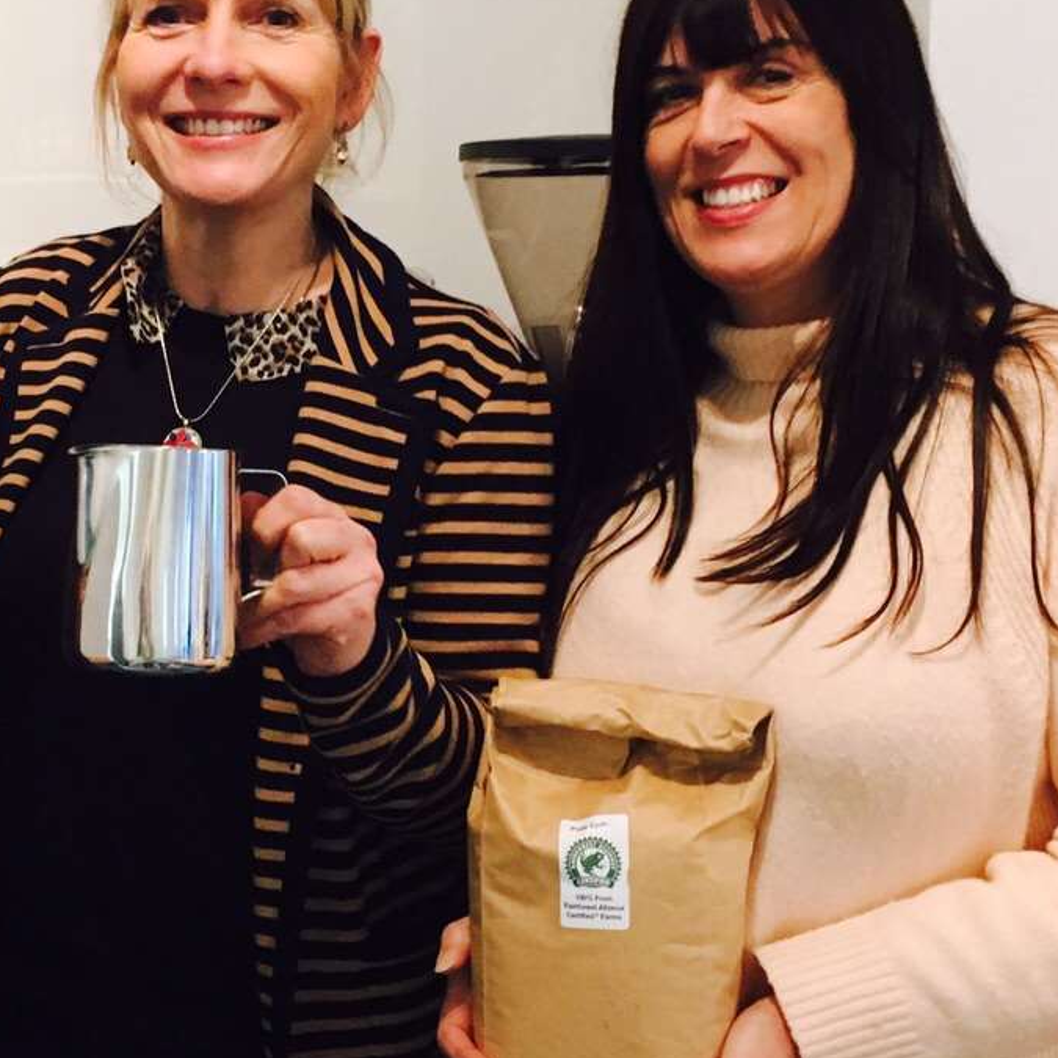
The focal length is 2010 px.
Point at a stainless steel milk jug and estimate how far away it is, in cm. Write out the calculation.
Location: (159, 557)
Edges: (155, 673), (160, 447)
Size in the image = √((160 - 155)² + (673 - 447)²) = 226 px
Real size ≈ 13.4 cm
Distance from the camera = focal length × real size / size in the image = 2010 × 13.4 / 226 = 119.2 cm
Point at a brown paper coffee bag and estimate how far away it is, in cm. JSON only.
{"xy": [610, 892], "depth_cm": 122.6}
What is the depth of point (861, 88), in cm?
135.3
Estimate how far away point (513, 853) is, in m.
1.249
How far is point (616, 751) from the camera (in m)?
1.251
